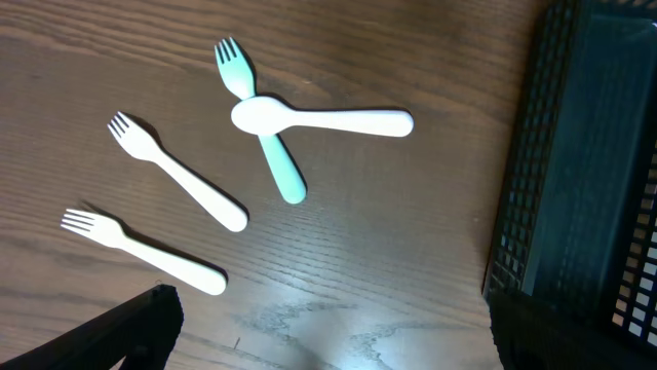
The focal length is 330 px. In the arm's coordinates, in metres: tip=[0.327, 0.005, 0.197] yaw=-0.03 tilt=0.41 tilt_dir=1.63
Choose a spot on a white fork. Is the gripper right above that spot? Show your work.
White fork: at (133, 138)
Spot straight below the gripper: (339, 211)
Gap right in the picture ≈ -0.190 m
Gap up in the picture ≈ 0.064 m
Picture right, in the arm's axes = (cos(yaw), sin(yaw)) = (cos(-0.03), sin(-0.03)) = (1.000, -0.030)
Picture up, in the arm's axes = (-sin(yaw), cos(yaw)) = (0.030, 1.000)
Move = gap right × picture right + gap up × picture up = -0.190 × (1.000, -0.030) + 0.064 × (0.030, 1.000) = (-0.188, 0.070) m
New position = tip + move = (0.327, 0.005) + (-0.188, 0.070) = (0.139, 0.075) m
Distance to move = √((-0.188)² + 0.070²) = 0.201 m
Lined up (within 0.02 m)? 0.201 ≥ 0.02, so no
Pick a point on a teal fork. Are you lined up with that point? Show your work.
Teal fork: at (236, 72)
Spot straight below the gripper: (339, 211)
Gap right in the picture ≈ -0.091 m
Gap up in the picture ≈ 0.122 m
Picture right, in the arm's axes = (cos(yaw), sin(yaw)) = (cos(-0.03), sin(-0.03)) = (1.000, -0.030)
Picture up, in the arm's axes = (-sin(yaw), cos(yaw)) = (0.030, 1.000)
Move = gap right × picture right + gap up × picture up = -0.091 × (1.000, -0.030) + 0.122 × (0.030, 1.000) = (-0.087, 0.125) m
New position = tip + move = (0.327, 0.005) + (-0.087, 0.125) = (0.240, 0.130) m
Distance to move = √((-0.087)² + 0.125²) = 0.152 m
Lined up (within 0.02 m)? 0.152 ≥ 0.02, so no
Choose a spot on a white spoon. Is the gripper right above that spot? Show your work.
White spoon: at (263, 116)
Spot straight below the gripper: (339, 211)
Gap right in the picture ≈ -0.068 m
Gap up in the picture ≈ 0.084 m
Picture right, in the arm's axes = (cos(yaw), sin(yaw)) = (cos(-0.03), sin(-0.03)) = (1.000, -0.030)
Picture up, in the arm's axes = (-sin(yaw), cos(yaw)) = (0.030, 1.000)
Move = gap right × picture right + gap up × picture up = -0.068 × (1.000, -0.030) + 0.084 × (0.030, 1.000) = (-0.065, 0.086) m
New position = tip + move = (0.327, 0.005) + (-0.065, 0.086) = (0.262, 0.091) m
Distance to move = √((-0.065)² + 0.086²) = 0.108 m
Lined up (within 0.02 m)? 0.108 ≥ 0.02, so no
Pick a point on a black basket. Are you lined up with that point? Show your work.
Black basket: at (573, 250)
Spot straight below the gripper: (339, 211)
Gap right in the picture ≈ 0.205 m
Gap up in the picture ≈ -0.029 m
Picture right, in the arm's axes = (cos(yaw), sin(yaw)) = (cos(-0.03), sin(-0.03)) = (1.000, -0.030)
Picture up, in the arm's axes = (-sin(yaw), cos(yaw)) = (0.030, 1.000)
Move = gap right × picture right + gap up × picture up = 0.205 × (1.000, -0.030) + (-0.029) × (0.030, 1.000) = (0.204, -0.035) m
New position = tip + move = (0.327, 0.005) + (0.204, -0.035) = (0.531, -0.030) m
Distance to move = √(0.204² + (-0.035)²) = 0.207 m
Lined up (within 0.02 m)? 0.207 ≥ 0.02, so no
